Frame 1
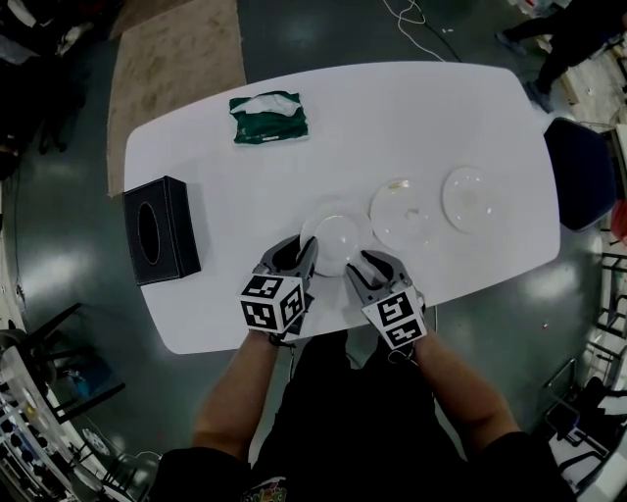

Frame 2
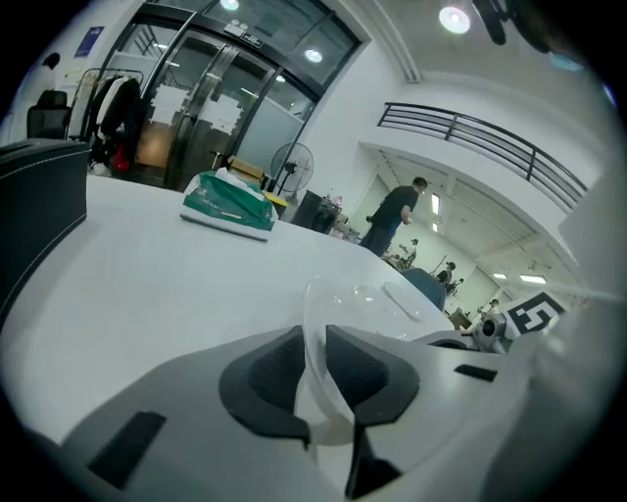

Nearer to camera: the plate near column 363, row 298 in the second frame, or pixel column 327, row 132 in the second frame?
The plate near column 363, row 298 in the second frame.

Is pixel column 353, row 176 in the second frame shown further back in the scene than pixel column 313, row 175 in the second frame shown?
yes

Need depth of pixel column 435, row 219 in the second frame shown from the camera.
Its depth is about 4.3 m.

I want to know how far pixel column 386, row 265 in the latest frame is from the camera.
About 0.7 m.

